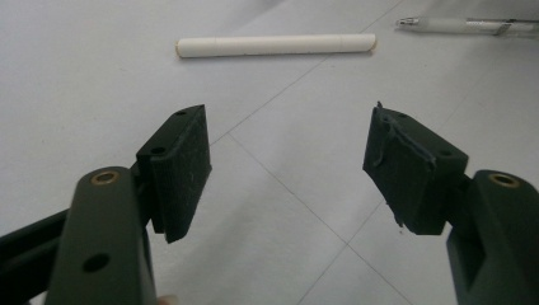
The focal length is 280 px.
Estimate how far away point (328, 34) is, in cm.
20.2
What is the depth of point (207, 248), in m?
0.135
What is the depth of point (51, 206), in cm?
14.1
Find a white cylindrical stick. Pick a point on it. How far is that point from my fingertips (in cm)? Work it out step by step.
Where the fingertips would meet: at (281, 140), depth ≈ 10.8 cm
White cylindrical stick: at (209, 47), depth ≈ 19.2 cm
Forward = object depth − fingertip depth = 19.2 − 10.8 = 8.4 cm
Right of the fingertips ≈ -4.7 cm
Down from the fingertips ≈ -6.9 cm
Total distance = √(forward² + right² + down²) = √(8.4² + (-4.7)² + (-6.9)²) = 11.8 cm
